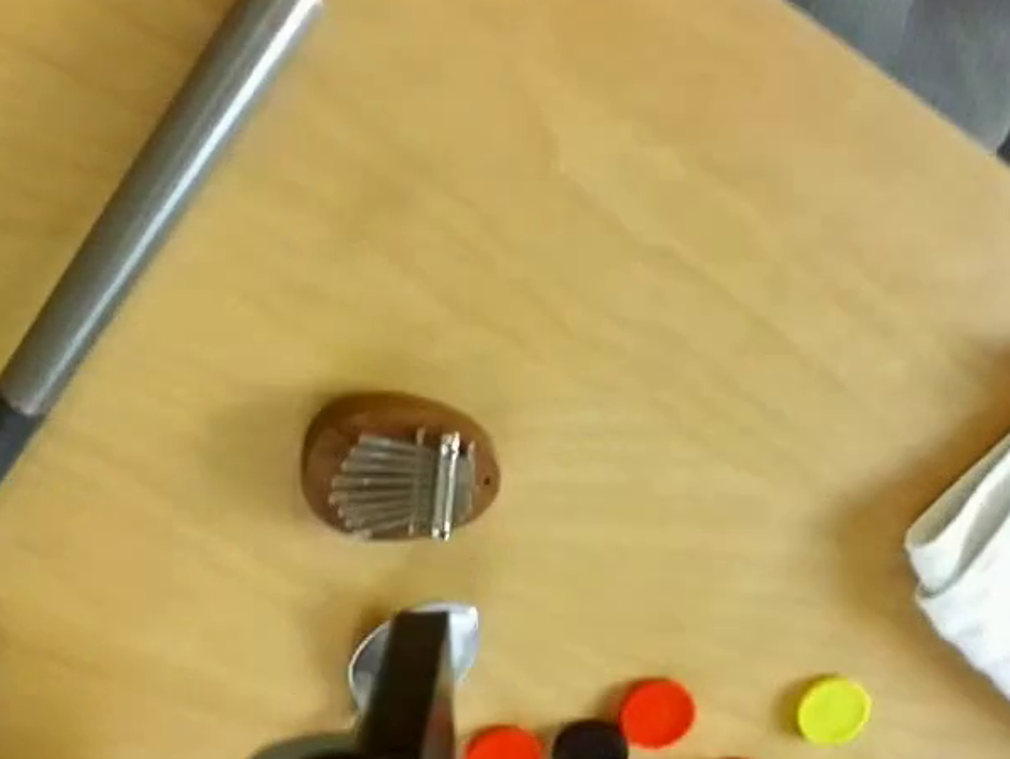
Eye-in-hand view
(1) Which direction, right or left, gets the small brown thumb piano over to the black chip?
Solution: Right.
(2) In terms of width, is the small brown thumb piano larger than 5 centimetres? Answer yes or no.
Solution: Yes.
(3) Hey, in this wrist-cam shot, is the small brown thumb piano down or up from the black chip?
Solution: Up.
